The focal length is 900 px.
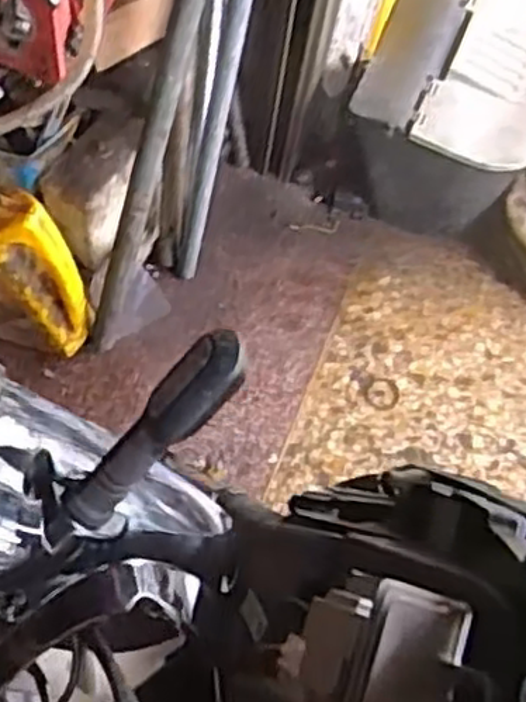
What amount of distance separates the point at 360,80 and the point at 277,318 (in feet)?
1.18

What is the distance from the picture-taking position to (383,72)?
1.29 metres

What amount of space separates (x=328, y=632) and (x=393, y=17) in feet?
3.88

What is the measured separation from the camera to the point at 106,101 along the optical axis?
1234 mm

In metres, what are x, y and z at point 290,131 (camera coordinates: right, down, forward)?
(0.039, -0.340, 1.396)

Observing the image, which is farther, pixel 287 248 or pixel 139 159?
pixel 287 248

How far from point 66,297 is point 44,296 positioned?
3.0cm

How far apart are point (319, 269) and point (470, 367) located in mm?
258

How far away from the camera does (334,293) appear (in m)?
1.36

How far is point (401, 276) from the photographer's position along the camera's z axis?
1389mm

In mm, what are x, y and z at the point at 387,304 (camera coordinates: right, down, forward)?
(179, -70, 1364)

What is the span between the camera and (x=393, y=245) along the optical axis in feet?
4.62

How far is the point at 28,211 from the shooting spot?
99.6 centimetres

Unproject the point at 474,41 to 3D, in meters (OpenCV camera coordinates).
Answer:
(0.303, -0.451, 1.346)

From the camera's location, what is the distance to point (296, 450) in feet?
4.09

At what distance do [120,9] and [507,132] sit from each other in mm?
548

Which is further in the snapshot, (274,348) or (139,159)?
(274,348)

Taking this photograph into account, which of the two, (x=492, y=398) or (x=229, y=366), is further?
(x=492, y=398)

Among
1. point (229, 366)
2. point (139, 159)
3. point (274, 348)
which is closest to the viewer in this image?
point (229, 366)

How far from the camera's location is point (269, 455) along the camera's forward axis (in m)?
1.24

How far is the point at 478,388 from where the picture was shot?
1.33 metres

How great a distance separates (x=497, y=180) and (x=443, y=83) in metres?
0.16

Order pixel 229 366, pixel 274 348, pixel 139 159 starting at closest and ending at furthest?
pixel 229 366
pixel 139 159
pixel 274 348
